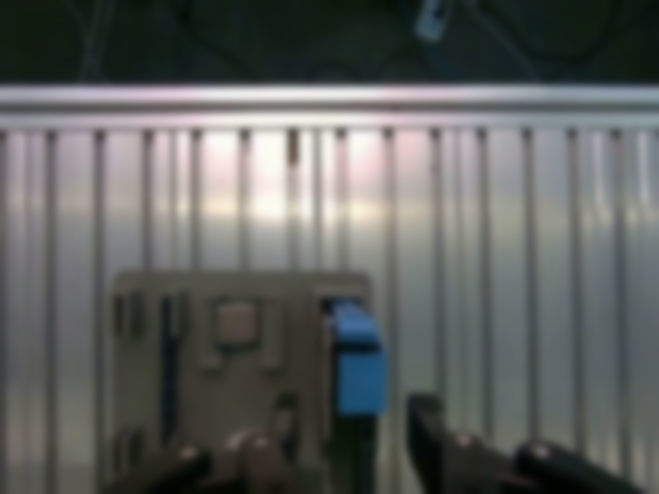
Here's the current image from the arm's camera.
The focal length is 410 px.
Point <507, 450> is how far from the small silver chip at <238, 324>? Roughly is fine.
Approximately 25cm.
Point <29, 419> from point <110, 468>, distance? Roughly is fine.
Roughly 9cm in a straight line.
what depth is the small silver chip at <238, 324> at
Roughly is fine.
Roughly 32cm.
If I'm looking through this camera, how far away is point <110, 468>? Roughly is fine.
30cm from the camera.
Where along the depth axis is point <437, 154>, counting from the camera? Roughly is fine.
Roughly 35cm from the viewpoint.
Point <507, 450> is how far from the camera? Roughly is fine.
Its depth is about 34cm.
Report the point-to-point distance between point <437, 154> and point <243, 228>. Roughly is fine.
Estimated: 18cm.
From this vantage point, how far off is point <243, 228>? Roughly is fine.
Roughly 34cm from the viewpoint.
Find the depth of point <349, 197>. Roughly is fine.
Somewhere near 34cm.
